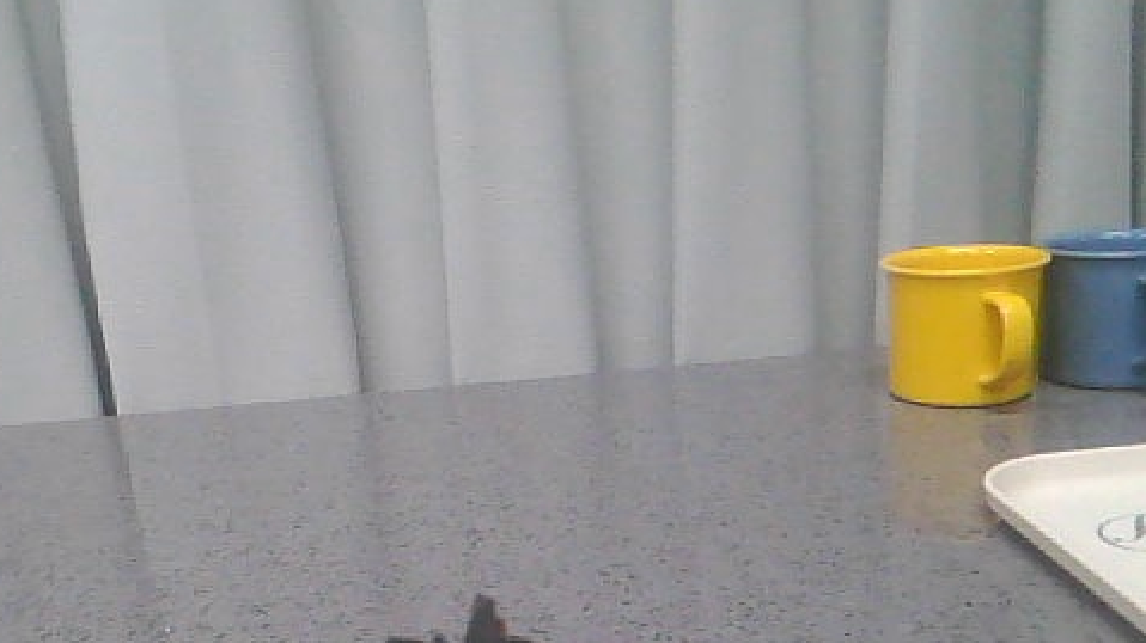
**If the gripper fingers can only open to 9 centimetres, is the yellow mug at pixel <965, 304> too wide to fit between them? Yes or no?**
no

**State which way the blue mug at pixel <1118, 311> must move sideways for it to be horizontally centred in the photo.**
left

